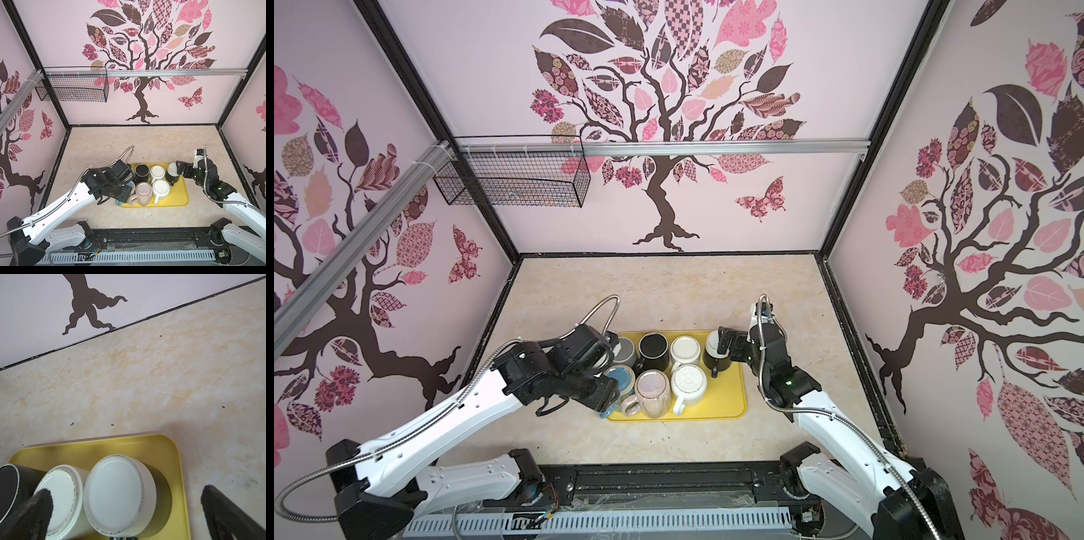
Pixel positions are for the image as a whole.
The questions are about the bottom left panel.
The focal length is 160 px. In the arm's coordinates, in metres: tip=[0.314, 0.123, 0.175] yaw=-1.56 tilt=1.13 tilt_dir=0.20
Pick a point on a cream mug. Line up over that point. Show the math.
Cream mug: at (62, 498)
Where the gripper would land: (154, 505)
Gap right in the picture ~ -0.116 m
Gap up in the picture ~ 0.013 m
Picture right, in the arm's axes = (cos(yaw), sin(yaw)) = (cos(-1.56), sin(-1.56)) = (0.011, -1.000)
Picture up, in the arm's axes = (-sin(yaw), cos(yaw)) = (1.000, 0.011)
Move = gap right * picture right + gap up * picture up = -0.116 * (0.011, -1.000) + 0.013 * (1.000, 0.011) = (0.012, 0.116) m
New position = tip + move = (0.314, 0.123) + (0.012, 0.116) = (0.326, 0.239) m
Distance to move = sqrt(0.012**2 + 0.116**2) = 0.117 m
Lined up before the move (within 0.02 m)? 0.117 >= 0.02, so no
